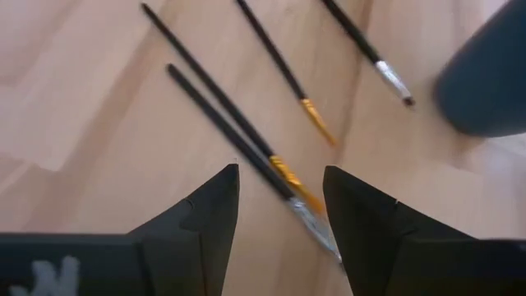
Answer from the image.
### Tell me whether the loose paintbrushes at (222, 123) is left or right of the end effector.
left

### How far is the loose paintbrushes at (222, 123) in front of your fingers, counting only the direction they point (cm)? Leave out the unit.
5.1

